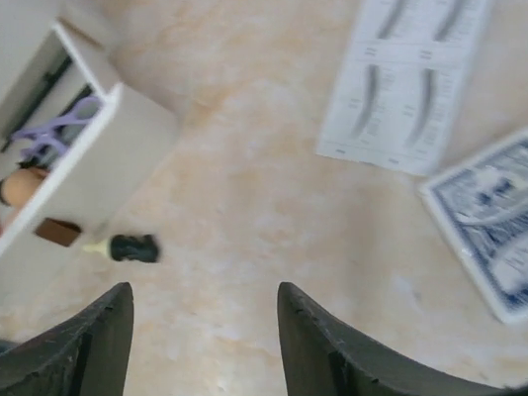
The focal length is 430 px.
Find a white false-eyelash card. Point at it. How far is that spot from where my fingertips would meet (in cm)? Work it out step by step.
Where the fingertips would meet: pixel (205, 290), depth ≈ 14.9 cm
White false-eyelash card: pixel (405, 75), depth ≈ 28.1 cm
Forward = object depth - fingertip depth = 28.1 - 14.9 = 13.2 cm
Right of the fingertips ≈ 12.9 cm
Down from the fingertips ≈ -12.4 cm
Distance = √(forward² + right² + down²) = √(13.2² + 12.9² + (-12.4)²) = 22.2 cm
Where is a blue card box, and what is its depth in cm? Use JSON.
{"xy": [527, 221], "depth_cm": 22.5}
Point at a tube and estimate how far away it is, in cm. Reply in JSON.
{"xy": [132, 248], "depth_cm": 36.5}
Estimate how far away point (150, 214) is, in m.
0.378
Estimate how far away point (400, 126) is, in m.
0.279
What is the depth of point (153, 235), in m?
0.373
